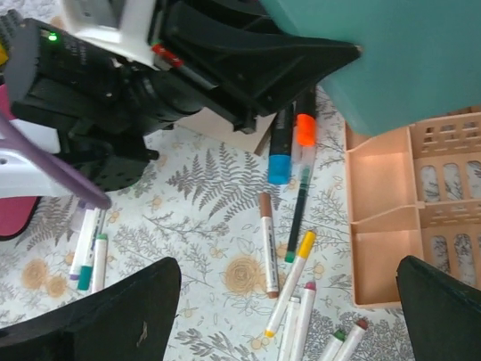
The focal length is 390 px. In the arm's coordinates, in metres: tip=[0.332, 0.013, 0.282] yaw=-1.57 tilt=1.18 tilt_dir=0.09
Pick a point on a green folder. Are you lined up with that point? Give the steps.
Green folder: at (458, 54)
Where the gripper would land, going straight down: (348, 309)
Error right in the image ≈ 0.098 m
Error up in the image ≈ 0.158 m
Image right, in the arm's axes = (cos(yaw), sin(yaw)) = (cos(-1.57), sin(-1.57)) = (0.001, -1.000)
Image up, in the arm's axes = (-sin(yaw), cos(yaw)) = (1.000, 0.001)
Move = error right × image right + error up × image up = 0.098 × (0.001, -1.000) + 0.158 × (1.000, 0.001) = (0.158, -0.098) m
Goal = tip + move = (0.332, 0.013) + (0.158, -0.098) = (0.490, -0.085) m
Length of the move = √(0.158² + (-0.098)²) = 0.186 m
Lined up (within 0.02 m)? 0.186 ≥ 0.02, so no
